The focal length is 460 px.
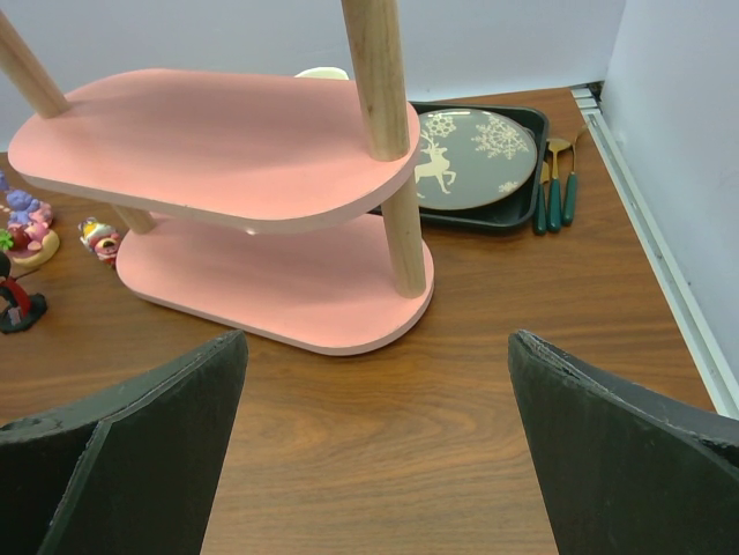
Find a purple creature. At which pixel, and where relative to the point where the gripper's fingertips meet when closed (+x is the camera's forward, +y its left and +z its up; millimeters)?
(23,214), offset (481, 497, 116)

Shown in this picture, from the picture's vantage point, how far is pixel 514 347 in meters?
0.144

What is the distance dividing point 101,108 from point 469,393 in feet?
1.448

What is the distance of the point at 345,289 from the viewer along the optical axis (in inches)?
18.28

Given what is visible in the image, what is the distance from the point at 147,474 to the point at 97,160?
1.223ft

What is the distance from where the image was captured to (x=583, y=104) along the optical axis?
0.687m

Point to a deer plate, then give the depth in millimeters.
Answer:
(472, 156), 596 millimeters

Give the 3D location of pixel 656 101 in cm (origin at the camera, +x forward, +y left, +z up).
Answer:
(55.3, -34.3, 22.6)

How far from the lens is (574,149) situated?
0.591 metres

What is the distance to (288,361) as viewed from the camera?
455 mm

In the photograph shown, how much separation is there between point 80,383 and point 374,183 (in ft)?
1.297

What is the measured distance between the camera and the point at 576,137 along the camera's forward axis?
60.4 centimetres

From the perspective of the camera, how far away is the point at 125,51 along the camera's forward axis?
2.261 ft

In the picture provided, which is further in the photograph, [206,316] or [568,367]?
[206,316]

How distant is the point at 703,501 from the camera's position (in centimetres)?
6.0

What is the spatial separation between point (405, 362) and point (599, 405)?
35.2cm

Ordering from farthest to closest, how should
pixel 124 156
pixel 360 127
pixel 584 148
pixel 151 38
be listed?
pixel 151 38 > pixel 584 148 > pixel 124 156 > pixel 360 127

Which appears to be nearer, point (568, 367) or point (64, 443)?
point (64, 443)

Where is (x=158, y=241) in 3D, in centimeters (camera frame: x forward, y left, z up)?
(55.3, 26.9, 5.3)
